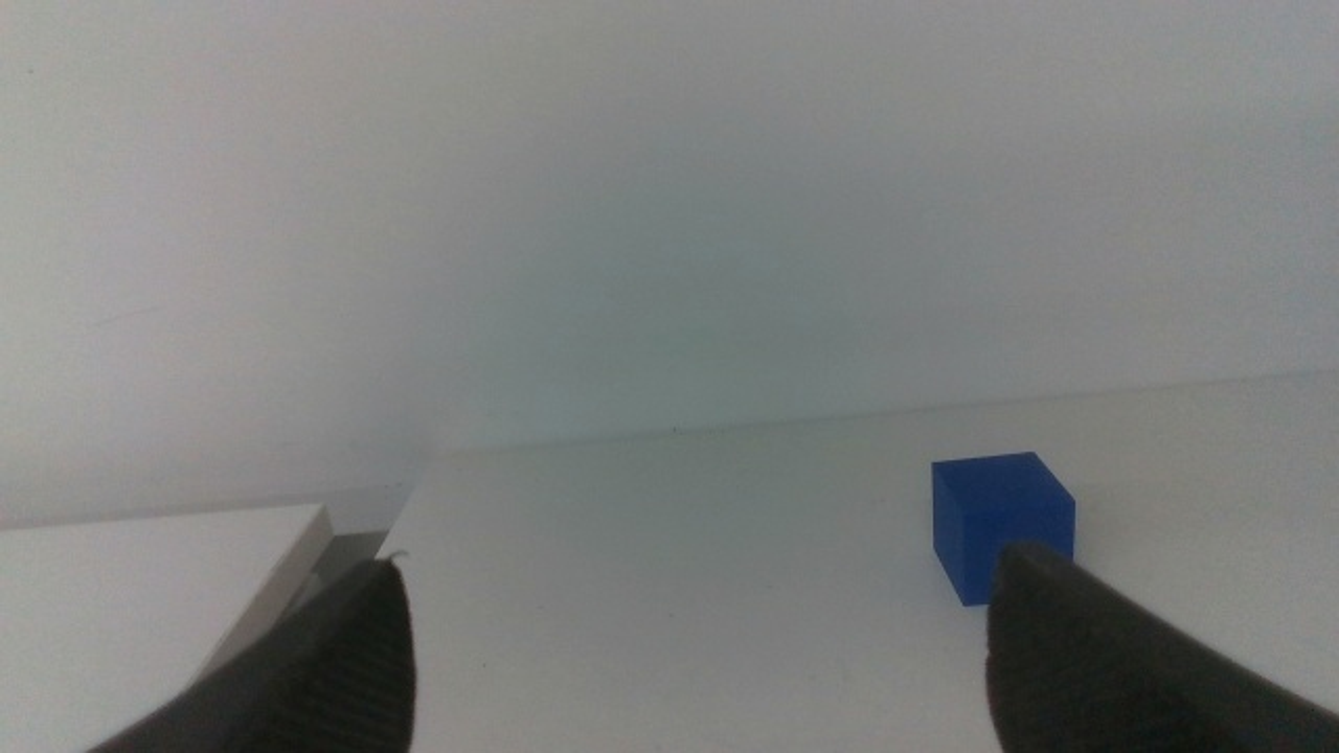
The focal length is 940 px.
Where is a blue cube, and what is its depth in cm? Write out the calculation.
Pixel: (1001, 498)
Edges: (935, 535), (1074, 521)
Span in pixels = √((1074 - 935)² + (535 - 521)²) = 140 px
Physical span ≈ 6.6 cm
Depth = focal length × physical span / span in pixels = 940 × 6.6 / 140 = 44.3 cm
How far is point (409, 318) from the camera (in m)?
0.645
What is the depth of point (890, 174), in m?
0.599
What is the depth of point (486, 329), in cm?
64.7
